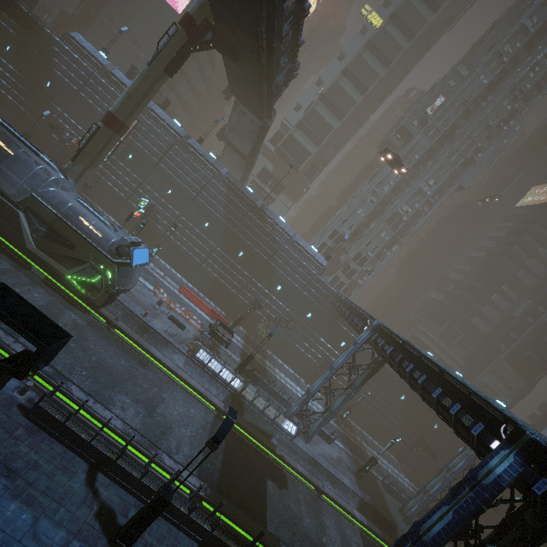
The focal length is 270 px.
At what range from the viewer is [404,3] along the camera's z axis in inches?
1866

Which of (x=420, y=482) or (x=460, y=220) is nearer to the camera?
(x=420, y=482)

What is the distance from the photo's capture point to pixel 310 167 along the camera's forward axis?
53.5m

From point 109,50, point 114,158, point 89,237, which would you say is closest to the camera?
point 89,237

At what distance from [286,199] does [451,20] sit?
44500 mm

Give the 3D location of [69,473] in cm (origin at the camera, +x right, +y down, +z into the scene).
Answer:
(-728, 716, 977)

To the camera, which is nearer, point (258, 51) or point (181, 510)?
point (181, 510)

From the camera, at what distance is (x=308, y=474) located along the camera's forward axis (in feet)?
68.9

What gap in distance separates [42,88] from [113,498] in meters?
43.2

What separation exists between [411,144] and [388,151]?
18.4 meters

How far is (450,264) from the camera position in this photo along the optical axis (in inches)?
2391

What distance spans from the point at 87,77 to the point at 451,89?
185 ft

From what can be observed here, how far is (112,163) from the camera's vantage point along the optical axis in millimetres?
33375

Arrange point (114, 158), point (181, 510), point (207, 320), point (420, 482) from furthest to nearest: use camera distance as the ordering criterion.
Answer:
point (420, 482) > point (114, 158) > point (207, 320) > point (181, 510)

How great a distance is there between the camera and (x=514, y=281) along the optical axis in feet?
170

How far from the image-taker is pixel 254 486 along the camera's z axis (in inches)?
674

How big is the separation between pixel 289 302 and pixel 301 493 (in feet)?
66.9

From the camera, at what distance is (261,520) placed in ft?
50.7

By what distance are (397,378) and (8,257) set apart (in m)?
42.6

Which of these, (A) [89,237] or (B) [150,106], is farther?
(B) [150,106]

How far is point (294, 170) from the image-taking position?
52219 mm

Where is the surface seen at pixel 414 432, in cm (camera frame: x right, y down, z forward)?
(1990, 2244, 3872)

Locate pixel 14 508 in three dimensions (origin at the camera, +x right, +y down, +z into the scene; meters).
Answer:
(-7.68, 6.97, 8.12)
